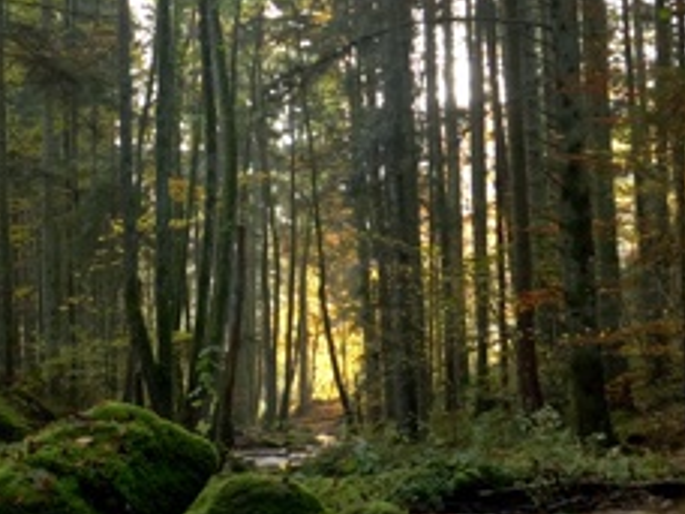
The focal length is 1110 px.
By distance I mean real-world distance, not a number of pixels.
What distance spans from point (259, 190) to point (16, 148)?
18719 mm

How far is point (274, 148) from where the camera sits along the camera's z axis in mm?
44305

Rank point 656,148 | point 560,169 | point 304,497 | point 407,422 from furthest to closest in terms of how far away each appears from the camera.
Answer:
point 407,422, point 656,148, point 560,169, point 304,497

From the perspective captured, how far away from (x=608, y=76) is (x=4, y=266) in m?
12.1

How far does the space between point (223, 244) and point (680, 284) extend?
767 cm

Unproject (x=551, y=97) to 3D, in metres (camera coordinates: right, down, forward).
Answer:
(3.05, -2.37, 16.89)

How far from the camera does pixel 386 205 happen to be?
29009 mm

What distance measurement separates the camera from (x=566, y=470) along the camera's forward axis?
13273 mm

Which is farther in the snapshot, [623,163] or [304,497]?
[623,163]

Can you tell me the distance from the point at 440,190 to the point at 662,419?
9.93 metres

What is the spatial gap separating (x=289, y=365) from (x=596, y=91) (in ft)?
90.0

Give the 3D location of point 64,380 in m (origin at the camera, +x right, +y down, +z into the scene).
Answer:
(-6.82, 3.02, 26.52)

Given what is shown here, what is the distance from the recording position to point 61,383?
26.2m

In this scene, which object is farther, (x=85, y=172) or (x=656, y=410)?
(x=85, y=172)

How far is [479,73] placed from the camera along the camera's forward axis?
86.5 feet

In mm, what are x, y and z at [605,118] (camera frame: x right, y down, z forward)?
(4204, -2243, 18554)

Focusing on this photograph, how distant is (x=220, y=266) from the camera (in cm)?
1758

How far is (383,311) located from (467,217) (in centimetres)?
1074

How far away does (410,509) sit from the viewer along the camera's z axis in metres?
13.1

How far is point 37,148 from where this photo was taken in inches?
1257

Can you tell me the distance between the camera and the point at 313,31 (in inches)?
1209

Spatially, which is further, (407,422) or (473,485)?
(407,422)

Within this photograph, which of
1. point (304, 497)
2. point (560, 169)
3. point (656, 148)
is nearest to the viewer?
point (304, 497)
